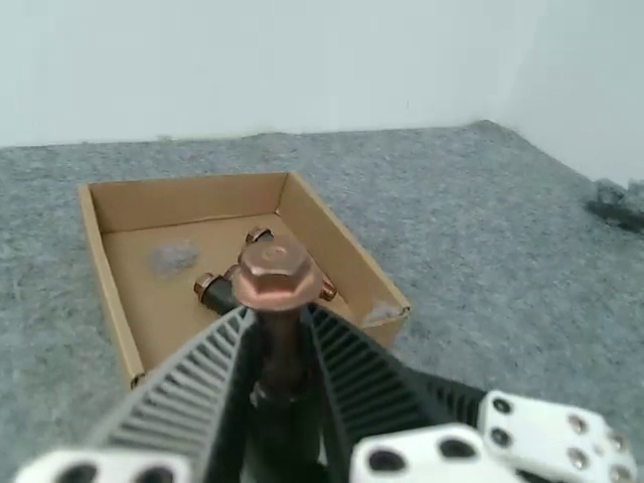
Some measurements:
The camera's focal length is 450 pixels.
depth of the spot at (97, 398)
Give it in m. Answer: around 0.209 m
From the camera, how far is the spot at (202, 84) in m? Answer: around 0.428 m
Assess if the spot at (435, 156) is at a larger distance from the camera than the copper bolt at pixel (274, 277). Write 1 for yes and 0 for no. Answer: 1
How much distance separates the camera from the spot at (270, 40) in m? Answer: around 0.436 m
